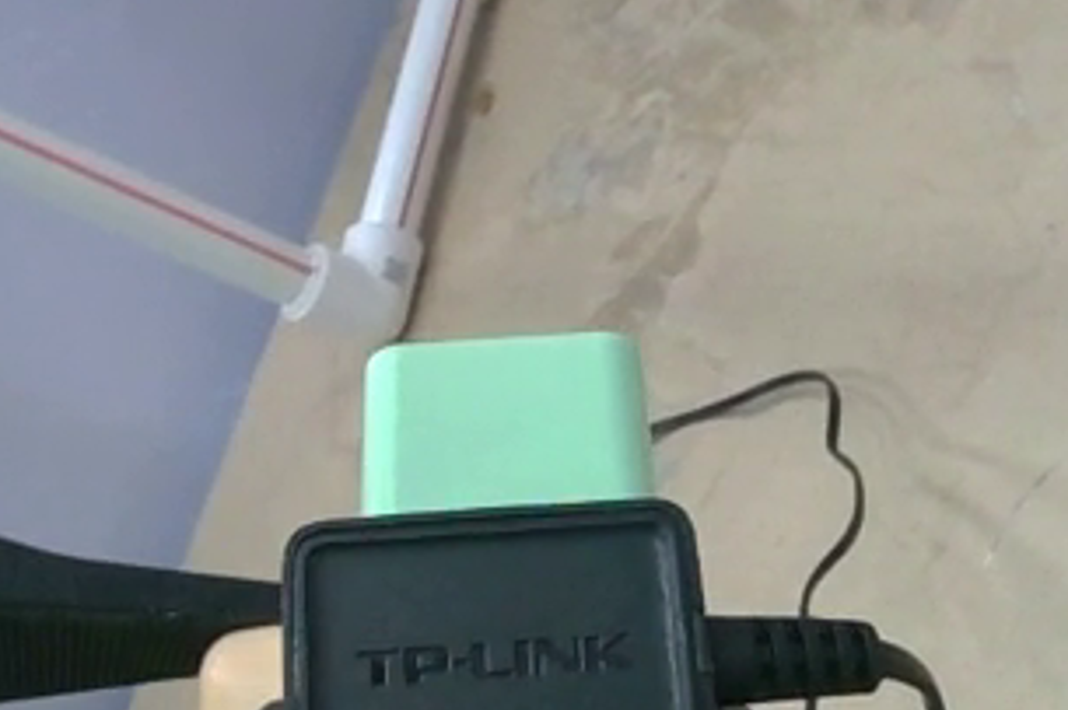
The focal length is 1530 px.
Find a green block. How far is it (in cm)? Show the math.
Pixel: (505, 414)
Edges: (364, 431), (647, 414)
Size in the image = √((647 − 364)² + (431 − 414)²) = 284 px
Physical size ≈ 4.0 cm
Depth = focal length × physical size / size in the image = 1530 × 4.0 / 284 = 21.5 cm
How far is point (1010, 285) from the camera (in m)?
0.39
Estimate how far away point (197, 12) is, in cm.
72.7
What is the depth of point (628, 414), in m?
0.21
